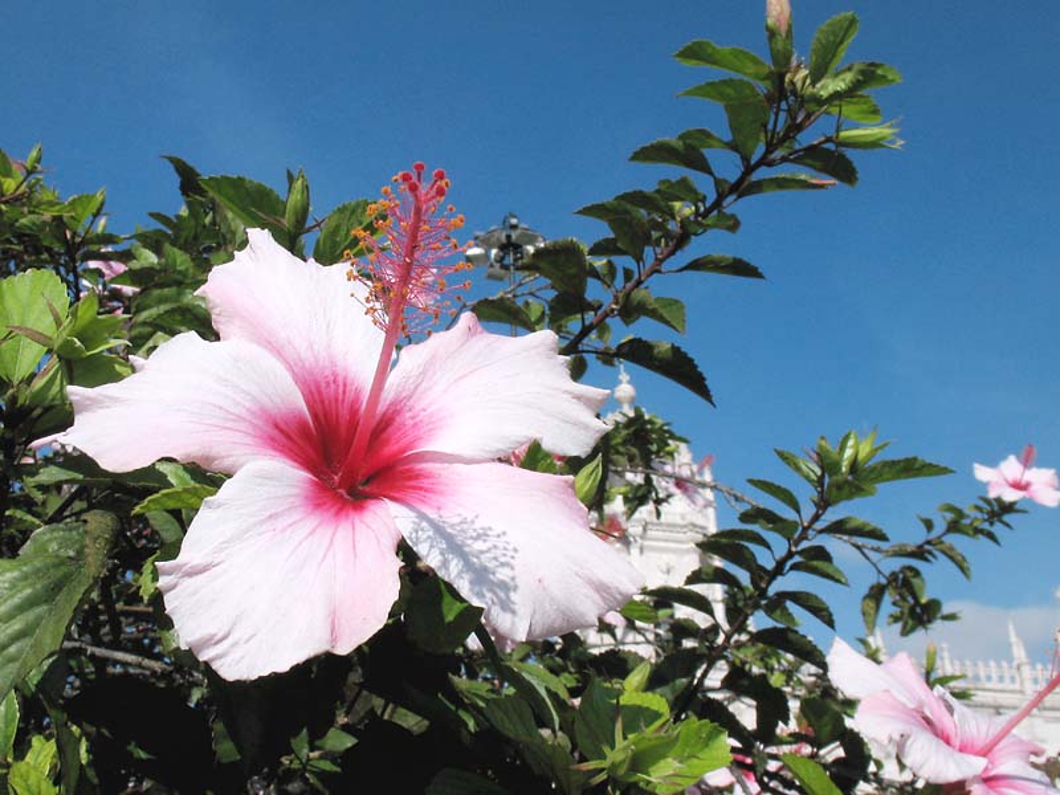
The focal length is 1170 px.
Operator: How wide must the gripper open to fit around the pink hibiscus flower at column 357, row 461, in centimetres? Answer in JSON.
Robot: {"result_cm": 14.0}
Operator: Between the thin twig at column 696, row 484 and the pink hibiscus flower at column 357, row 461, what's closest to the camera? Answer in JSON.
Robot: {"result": "pink hibiscus flower"}
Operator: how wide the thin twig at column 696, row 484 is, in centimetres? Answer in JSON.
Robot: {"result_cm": 0.4}
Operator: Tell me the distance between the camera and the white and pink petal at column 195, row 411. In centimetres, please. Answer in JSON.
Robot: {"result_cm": 27.0}
